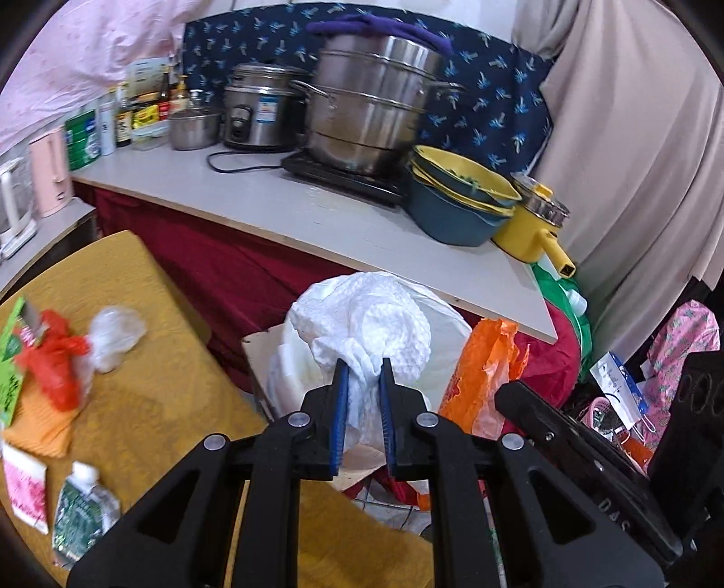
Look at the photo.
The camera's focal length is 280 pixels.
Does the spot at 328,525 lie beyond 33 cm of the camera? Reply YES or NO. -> NO.
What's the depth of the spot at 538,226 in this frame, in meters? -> 0.504 m.
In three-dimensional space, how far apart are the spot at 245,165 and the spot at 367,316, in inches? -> 24.7 in.
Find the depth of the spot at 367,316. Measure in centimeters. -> 12.7 cm.
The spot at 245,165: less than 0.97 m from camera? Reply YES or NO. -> YES.
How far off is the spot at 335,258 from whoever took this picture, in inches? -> 16.1 in.
